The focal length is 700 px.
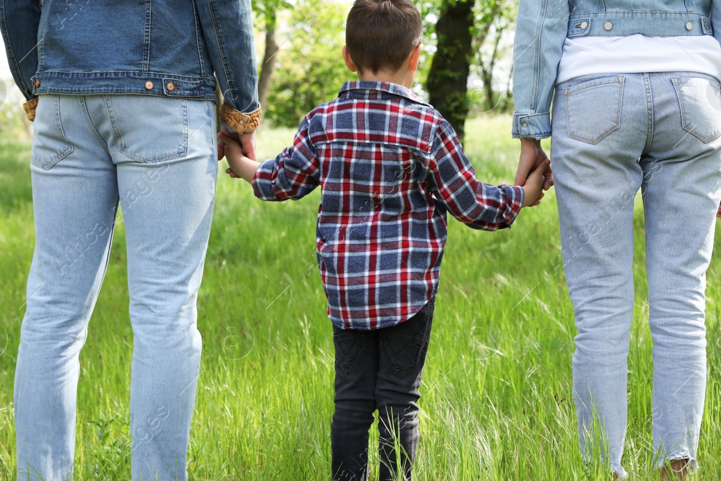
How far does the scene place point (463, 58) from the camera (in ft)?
31.9

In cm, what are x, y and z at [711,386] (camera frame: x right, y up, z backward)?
(134, -56, -271)

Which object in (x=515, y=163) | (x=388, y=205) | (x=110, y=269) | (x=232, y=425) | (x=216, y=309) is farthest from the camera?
(x=515, y=163)

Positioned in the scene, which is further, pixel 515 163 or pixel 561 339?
pixel 515 163

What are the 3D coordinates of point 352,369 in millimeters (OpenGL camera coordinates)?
(-24, -387, -2130)

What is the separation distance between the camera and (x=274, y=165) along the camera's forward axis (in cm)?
225

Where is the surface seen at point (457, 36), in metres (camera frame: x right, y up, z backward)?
(1.36, 2.85, -9.72)

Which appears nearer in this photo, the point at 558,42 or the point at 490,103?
the point at 558,42

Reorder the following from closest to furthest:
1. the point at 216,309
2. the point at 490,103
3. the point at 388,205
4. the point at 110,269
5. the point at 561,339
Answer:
the point at 388,205 → the point at 561,339 → the point at 216,309 → the point at 110,269 → the point at 490,103

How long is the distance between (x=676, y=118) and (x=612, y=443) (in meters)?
0.97

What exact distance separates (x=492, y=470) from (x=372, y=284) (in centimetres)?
62

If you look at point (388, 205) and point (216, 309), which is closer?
point (388, 205)

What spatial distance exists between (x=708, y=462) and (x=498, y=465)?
0.65 m

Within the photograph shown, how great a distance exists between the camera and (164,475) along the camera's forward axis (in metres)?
2.10

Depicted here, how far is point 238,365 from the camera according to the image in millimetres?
3450

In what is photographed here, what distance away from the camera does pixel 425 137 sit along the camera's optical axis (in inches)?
80.5

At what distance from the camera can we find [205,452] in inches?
98.2

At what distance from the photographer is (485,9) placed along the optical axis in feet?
32.3

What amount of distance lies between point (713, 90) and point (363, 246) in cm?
113

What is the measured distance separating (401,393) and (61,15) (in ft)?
4.98

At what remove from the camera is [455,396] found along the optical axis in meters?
2.76

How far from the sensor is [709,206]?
80.1 inches

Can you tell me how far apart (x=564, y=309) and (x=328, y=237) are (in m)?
2.03
